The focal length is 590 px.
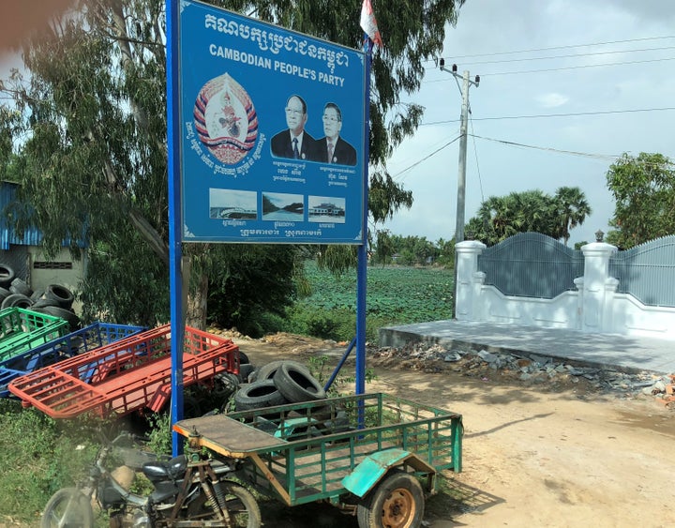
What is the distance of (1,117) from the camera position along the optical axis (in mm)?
8328

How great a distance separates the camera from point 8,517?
4352mm

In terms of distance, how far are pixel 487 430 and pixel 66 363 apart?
5096 mm

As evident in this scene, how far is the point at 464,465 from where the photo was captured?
622 cm

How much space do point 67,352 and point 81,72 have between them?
12.0 ft

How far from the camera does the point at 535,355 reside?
1192 cm

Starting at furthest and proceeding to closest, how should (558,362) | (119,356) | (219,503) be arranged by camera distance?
(558,362) → (119,356) → (219,503)

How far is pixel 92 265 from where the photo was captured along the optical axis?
962 cm

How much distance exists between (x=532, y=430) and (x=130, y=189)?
6559 millimetres

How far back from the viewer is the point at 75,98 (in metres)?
7.84

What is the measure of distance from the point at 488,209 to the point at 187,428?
3491cm

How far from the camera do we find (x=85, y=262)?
1123 centimetres

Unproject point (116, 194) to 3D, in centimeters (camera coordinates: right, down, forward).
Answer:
(-317, -100, 853)

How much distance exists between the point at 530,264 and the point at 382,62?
8409mm

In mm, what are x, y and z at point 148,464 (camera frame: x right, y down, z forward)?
(-1277, 1356, 4012)

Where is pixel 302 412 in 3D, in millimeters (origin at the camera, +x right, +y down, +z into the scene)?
(-327, 1379, 5523)

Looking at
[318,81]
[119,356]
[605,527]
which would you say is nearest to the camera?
[605,527]

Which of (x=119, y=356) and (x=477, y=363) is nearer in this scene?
(x=119, y=356)

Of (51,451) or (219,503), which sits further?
(51,451)

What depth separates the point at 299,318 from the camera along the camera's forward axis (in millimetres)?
27328

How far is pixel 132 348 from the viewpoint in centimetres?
687

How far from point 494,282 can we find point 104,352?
12531 mm

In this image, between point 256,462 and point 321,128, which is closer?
point 256,462
